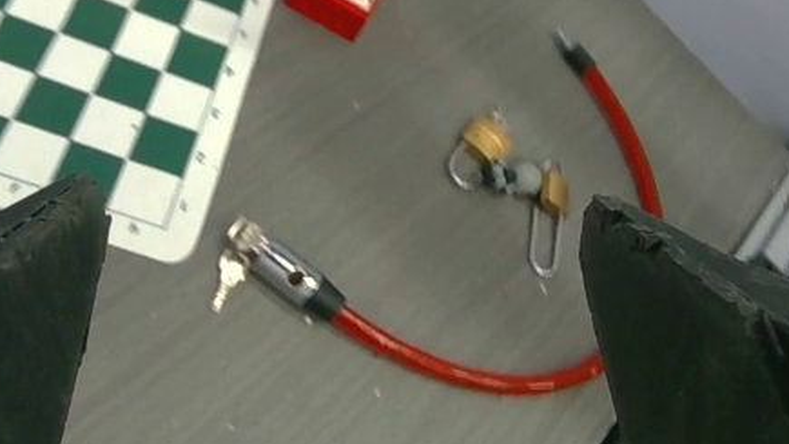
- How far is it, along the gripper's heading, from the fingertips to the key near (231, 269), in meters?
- 0.158 m.
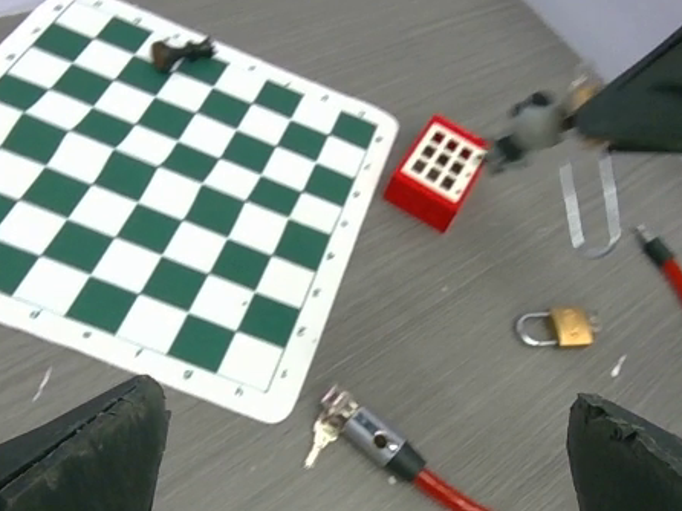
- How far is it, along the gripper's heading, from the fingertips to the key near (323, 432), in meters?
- 0.159 m.
